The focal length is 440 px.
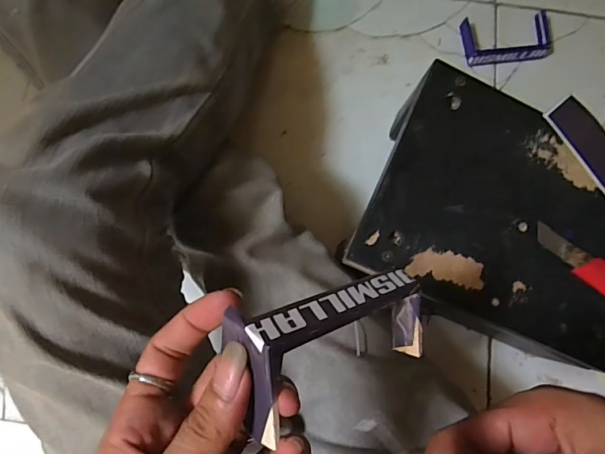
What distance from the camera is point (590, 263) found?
0.382m

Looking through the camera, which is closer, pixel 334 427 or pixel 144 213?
pixel 144 213

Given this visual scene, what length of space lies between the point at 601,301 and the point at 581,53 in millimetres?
344

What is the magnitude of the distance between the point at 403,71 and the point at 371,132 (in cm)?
9.2

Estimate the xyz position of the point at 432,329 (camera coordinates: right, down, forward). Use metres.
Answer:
(0.155, 0.123, 0.501)

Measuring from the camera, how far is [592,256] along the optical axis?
1.256 ft

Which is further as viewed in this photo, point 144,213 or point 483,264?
point 483,264

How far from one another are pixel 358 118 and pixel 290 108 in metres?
0.081

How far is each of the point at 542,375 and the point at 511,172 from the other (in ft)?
0.905

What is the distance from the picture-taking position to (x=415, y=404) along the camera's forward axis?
36.1 centimetres

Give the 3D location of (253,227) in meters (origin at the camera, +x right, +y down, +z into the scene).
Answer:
(-0.042, 0.001, 0.384)

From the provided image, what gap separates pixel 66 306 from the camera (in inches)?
10.53

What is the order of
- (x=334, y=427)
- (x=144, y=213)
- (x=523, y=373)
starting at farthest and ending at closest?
1. (x=523, y=373)
2. (x=334, y=427)
3. (x=144, y=213)

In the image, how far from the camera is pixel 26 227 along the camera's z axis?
10.45 inches

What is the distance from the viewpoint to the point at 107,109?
1.069 feet

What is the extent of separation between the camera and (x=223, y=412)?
0.170m

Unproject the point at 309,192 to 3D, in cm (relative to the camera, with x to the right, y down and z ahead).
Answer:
(0.9, -3.9, 50.7)

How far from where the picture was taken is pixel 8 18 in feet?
1.563

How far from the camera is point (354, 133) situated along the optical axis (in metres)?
0.524

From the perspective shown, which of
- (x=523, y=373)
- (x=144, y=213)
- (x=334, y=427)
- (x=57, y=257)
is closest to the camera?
(x=57, y=257)

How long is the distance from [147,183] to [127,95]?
0.068 metres

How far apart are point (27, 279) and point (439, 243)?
307 millimetres

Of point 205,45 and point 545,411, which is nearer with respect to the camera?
point 545,411
